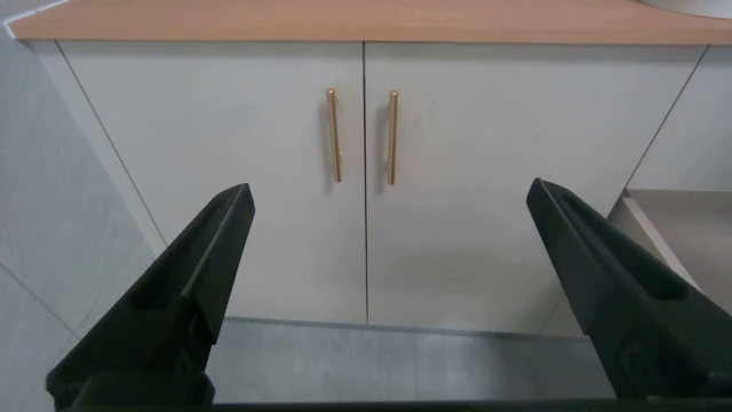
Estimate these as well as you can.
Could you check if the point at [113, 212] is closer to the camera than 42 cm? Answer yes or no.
no
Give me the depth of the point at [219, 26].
roughly 41.9 cm
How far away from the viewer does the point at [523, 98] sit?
roughly 45.4 cm
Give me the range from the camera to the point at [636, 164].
roughly 50.6 cm
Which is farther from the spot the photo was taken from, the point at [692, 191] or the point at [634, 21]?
the point at [692, 191]
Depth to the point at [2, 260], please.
roughly 44.1 cm
